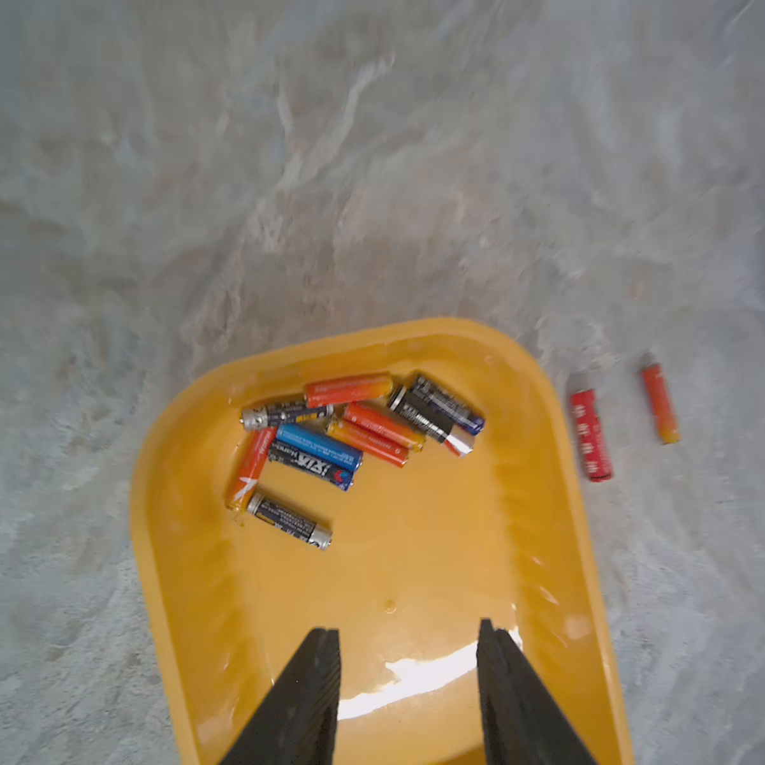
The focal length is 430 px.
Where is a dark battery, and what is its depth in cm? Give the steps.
Position in the image: (285, 452)
Edges: (269, 449), (352, 481)
Apparent size = sqrt((352 - 269)^2 + (481 - 449)^2) = 89 px
Actual size ≈ 4.3 cm
Distance from the camera = focal length * actual size / apparent size = 430 * 4.3 / 89 = 20.8 cm
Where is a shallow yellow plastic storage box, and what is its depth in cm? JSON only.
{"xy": [459, 537], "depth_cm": 22.4}
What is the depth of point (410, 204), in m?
0.223
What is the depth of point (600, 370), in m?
0.241
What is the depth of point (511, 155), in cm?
23.2
